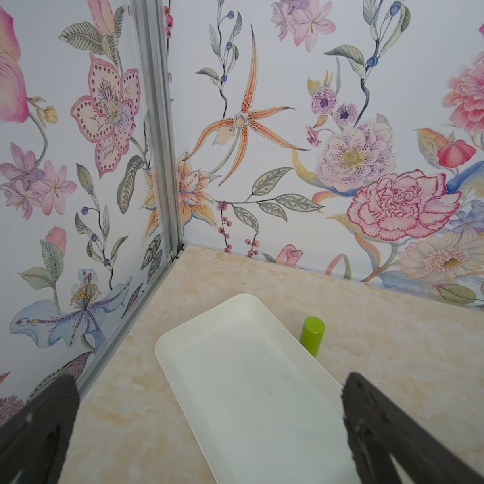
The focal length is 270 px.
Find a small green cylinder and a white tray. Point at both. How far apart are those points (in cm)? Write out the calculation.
Small green cylinder: pixel (313, 331), depth ≈ 39.4 cm
White tray: pixel (259, 397), depth ≈ 37.7 cm
Offset in the image plane ≈ 11.4 cm
Depth offset = 39.4 − 37.7 = 1.7 cm
Straight-line distance = √(offset in the image plane² + depth offset²) = √(11.4² + 1.7²) = 11.5 cm
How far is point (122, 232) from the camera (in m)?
0.50
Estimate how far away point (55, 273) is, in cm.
37.4
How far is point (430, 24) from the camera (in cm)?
35.2
